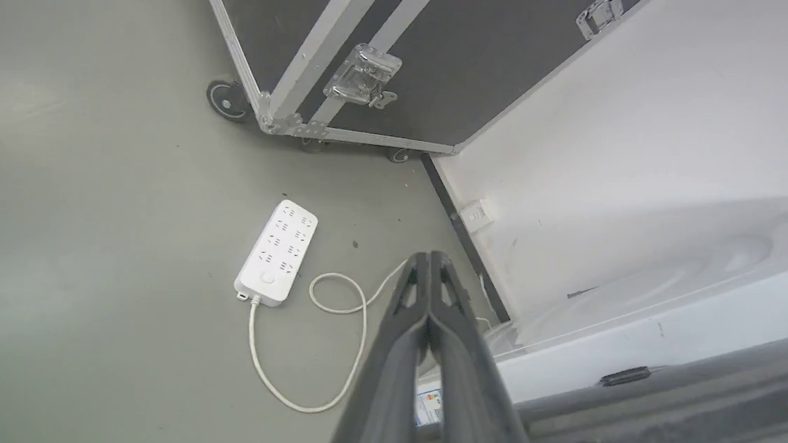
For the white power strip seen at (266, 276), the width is ten centimetres.
